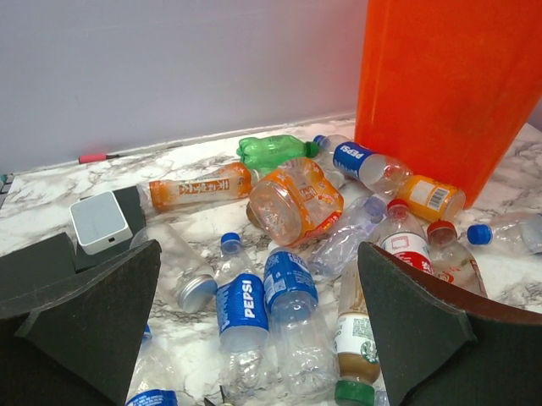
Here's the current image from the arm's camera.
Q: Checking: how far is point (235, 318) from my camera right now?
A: 38.0 cm.
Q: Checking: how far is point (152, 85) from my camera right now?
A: 65.3 cm.
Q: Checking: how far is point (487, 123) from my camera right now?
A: 44.5 cm.
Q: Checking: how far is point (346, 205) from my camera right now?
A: 57.6 cm.
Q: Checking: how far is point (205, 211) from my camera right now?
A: 57.7 cm.
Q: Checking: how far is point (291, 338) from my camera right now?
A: 36.4 cm.
